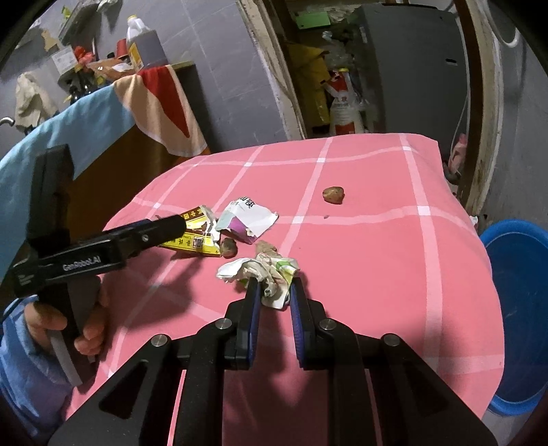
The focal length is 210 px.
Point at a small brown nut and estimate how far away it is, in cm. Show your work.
Position in the image: (332, 194)
Endpoints: (322, 195), (345, 195)
Span in pixels = 345 − 322 = 23 px
Physical span ≈ 2.0 cm
Distance = focal length × physical span ÷ span in pixels = 210 × 2.0 ÷ 23 = 18.3 cm
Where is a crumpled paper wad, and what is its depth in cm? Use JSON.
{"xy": [264, 269], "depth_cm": 12.0}
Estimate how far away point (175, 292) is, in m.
0.16
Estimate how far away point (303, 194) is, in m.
0.21
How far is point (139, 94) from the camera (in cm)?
32.3
